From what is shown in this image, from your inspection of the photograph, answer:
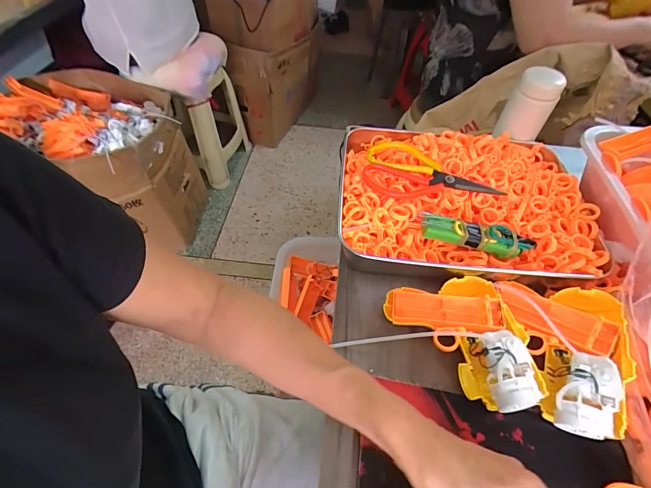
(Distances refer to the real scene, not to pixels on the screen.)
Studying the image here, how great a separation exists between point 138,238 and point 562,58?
0.880 meters

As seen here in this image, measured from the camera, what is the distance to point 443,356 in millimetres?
344

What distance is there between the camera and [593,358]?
316 millimetres

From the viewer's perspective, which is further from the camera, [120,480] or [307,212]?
[307,212]

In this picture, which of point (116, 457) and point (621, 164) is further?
point (621, 164)

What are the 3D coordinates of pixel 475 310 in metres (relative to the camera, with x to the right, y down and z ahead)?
(0.159, 0.071, 0.366)

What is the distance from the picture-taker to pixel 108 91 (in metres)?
1.244

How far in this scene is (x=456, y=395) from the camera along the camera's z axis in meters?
0.333

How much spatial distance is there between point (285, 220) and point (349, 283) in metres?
1.028

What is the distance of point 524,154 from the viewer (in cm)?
49.0

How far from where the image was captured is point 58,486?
0.587 feet

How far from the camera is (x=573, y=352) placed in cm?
32.6

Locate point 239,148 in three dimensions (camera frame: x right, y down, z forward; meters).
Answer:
(-0.421, -0.467, 1.689)

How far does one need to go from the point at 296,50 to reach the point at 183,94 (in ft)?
1.712

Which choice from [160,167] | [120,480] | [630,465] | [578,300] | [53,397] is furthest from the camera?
[160,167]

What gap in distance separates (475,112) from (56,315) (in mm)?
873

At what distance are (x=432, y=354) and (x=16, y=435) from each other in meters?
0.312

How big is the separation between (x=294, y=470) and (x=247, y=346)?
0.196 m

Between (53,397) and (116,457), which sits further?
(116,457)

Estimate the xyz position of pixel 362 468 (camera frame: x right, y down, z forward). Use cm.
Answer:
(3.1, 19.0, 29.3)

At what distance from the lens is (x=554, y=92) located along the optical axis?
46.9 cm

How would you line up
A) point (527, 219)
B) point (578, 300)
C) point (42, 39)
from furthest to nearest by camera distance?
point (42, 39) > point (527, 219) > point (578, 300)

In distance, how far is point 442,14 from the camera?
0.882m
